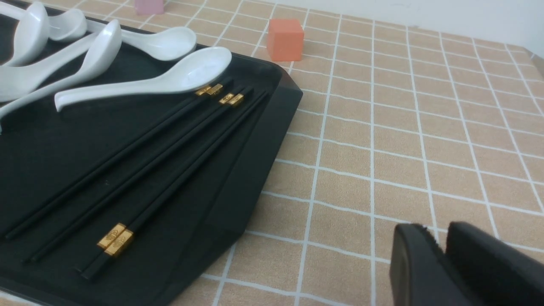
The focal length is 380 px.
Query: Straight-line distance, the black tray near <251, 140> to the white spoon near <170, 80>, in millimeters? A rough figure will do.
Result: 122 mm
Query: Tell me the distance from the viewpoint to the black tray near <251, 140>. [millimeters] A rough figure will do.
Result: 309 mm
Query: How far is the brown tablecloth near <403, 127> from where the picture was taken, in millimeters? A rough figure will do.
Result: 391 mm
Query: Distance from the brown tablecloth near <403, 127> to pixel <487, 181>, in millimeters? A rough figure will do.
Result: 91 mm
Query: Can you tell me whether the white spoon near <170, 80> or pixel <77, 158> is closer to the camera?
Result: pixel <77, 158>
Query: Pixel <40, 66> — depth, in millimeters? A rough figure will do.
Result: 366 mm
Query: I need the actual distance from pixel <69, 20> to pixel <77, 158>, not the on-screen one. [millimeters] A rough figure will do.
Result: 194 mm
